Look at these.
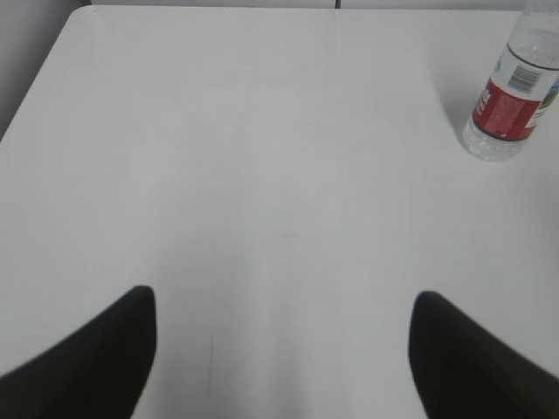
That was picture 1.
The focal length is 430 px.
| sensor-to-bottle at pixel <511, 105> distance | 40.6 centimetres. |
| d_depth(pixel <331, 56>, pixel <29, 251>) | 20.9 centimetres. |
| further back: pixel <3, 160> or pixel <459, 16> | Pixel <459, 16>. |
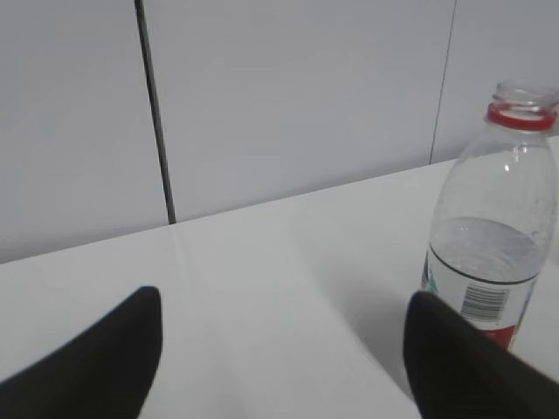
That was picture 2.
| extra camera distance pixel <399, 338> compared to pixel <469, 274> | 11.8 centimetres. |
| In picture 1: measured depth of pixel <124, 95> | 52.6 centimetres. |
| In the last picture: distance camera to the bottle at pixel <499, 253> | 22.8 centimetres. |
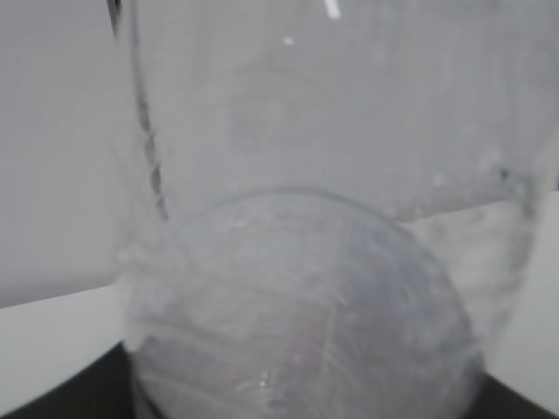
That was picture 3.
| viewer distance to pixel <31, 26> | 25.9 centimetres. |
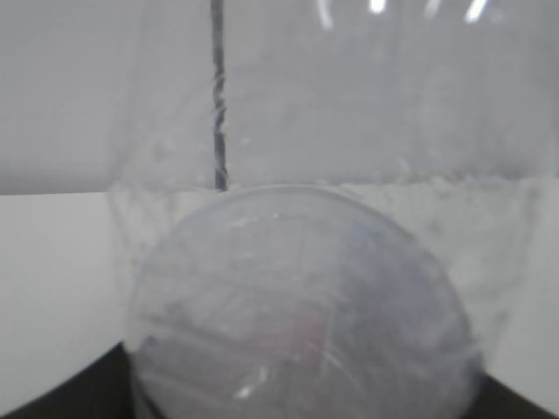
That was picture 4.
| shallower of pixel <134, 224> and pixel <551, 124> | Pixel <134, 224>. |
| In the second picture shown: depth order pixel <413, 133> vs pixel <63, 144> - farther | Pixel <413, 133>. |
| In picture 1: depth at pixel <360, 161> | 46.2 centimetres. |
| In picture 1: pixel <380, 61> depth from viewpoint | 58.4 centimetres. |
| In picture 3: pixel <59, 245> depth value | 33.0 centimetres. |
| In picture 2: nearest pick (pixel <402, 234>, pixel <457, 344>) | Pixel <457, 344>. |
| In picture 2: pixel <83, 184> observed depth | 46.6 centimetres. |
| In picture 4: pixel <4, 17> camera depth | 26.4 centimetres. |
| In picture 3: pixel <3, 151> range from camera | 28.9 centimetres. |
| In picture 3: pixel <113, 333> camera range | 29.7 centimetres. |
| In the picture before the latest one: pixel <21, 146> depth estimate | 29.0 centimetres. |
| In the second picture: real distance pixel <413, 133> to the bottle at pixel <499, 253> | 43.6 centimetres. |
